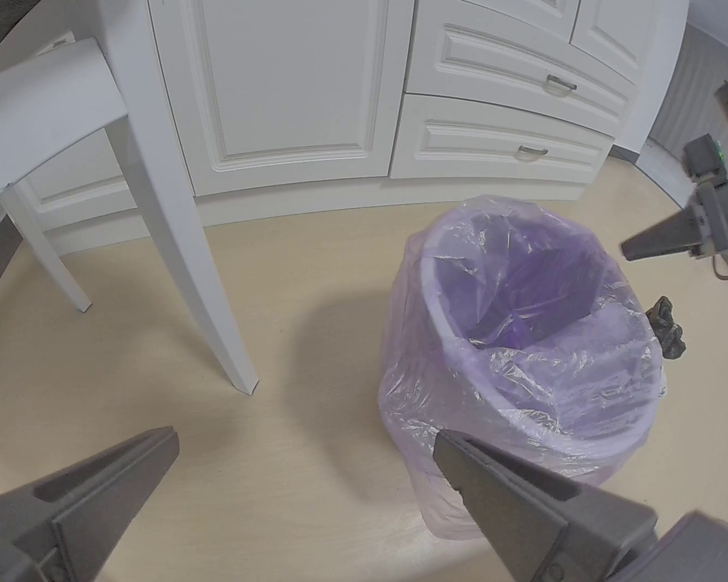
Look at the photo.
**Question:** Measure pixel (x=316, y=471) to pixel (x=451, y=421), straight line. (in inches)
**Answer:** 8.8 inches

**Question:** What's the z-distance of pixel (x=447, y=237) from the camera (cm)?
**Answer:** 22.7 centimetres

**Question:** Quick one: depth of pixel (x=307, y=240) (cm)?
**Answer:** 55.9 centimetres

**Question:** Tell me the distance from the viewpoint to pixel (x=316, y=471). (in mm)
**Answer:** 302 millimetres

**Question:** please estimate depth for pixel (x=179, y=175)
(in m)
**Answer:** 0.130 metres

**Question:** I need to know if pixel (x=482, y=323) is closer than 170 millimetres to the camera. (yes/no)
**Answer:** no

